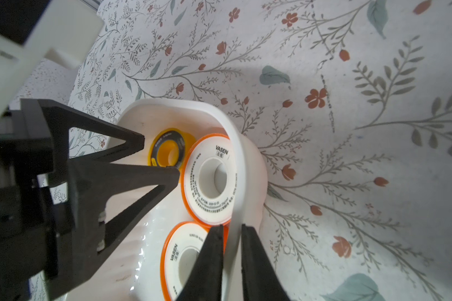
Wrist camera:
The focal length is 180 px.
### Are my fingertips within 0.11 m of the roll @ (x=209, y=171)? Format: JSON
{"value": true}

